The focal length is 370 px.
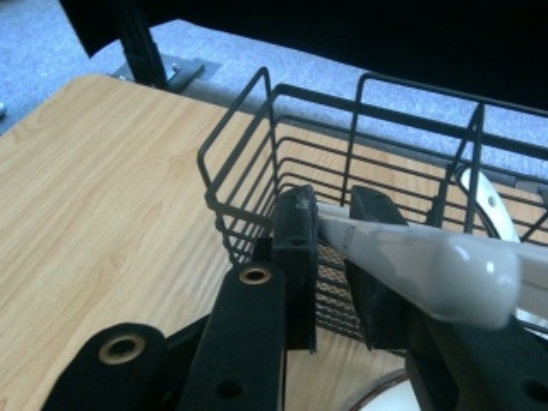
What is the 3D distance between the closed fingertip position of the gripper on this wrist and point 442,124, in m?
0.095

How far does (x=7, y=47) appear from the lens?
1606 mm

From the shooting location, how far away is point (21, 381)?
0.241m

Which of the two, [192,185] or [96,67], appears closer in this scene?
[192,185]

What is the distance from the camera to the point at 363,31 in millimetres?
1045

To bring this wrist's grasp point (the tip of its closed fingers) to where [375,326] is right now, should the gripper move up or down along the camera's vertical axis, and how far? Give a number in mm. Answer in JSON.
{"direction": "down", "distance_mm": 18}

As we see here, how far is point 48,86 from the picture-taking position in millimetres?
1437

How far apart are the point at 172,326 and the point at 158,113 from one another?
0.222 meters

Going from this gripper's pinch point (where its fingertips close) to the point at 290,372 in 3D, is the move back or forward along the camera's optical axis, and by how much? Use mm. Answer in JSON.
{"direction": "forward", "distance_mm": 121}

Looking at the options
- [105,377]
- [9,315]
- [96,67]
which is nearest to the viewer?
[105,377]

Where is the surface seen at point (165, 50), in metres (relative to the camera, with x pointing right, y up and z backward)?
(-0.444, 0.637, -1.555)

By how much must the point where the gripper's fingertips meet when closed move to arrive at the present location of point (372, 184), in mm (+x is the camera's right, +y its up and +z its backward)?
(66, 26, -193)

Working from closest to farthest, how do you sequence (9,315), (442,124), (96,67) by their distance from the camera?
(442,124) < (9,315) < (96,67)

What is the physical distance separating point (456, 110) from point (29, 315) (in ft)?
4.622

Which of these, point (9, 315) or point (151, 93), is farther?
point (151, 93)

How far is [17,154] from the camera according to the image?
359mm

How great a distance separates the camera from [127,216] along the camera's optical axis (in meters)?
0.312

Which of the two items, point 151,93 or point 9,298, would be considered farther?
point 151,93

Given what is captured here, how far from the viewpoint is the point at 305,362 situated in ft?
0.777

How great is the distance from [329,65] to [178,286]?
1357 mm

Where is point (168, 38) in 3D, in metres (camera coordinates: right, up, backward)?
(-0.444, 0.709, -1.604)

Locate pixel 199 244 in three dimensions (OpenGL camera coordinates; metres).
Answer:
(-0.057, -0.030, -0.293)

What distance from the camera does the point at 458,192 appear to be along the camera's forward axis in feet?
0.993

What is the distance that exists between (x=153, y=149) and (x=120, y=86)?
0.365 ft

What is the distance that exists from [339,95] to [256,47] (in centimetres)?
44.6

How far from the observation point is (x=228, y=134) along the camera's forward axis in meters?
0.362

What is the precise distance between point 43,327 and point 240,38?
1539 mm
